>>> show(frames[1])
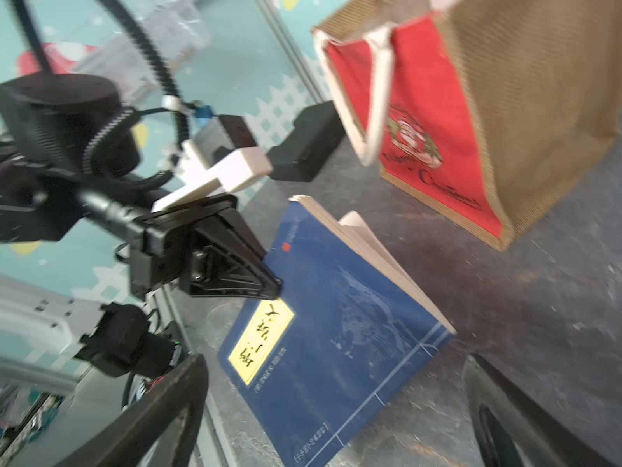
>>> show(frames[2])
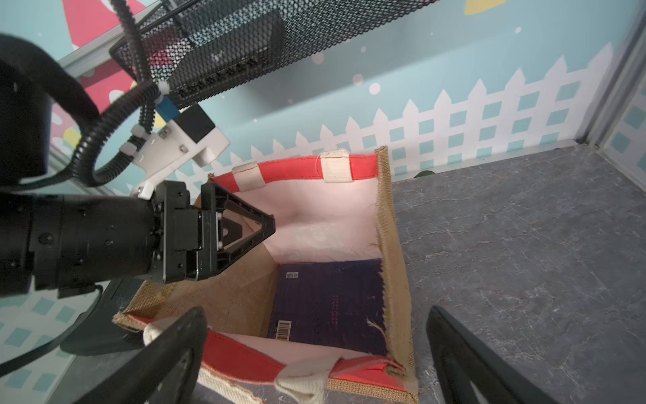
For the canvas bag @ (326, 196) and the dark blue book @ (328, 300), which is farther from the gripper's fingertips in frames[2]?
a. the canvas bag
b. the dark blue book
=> b.
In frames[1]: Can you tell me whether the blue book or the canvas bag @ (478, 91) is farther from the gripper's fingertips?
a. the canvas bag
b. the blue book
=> a.
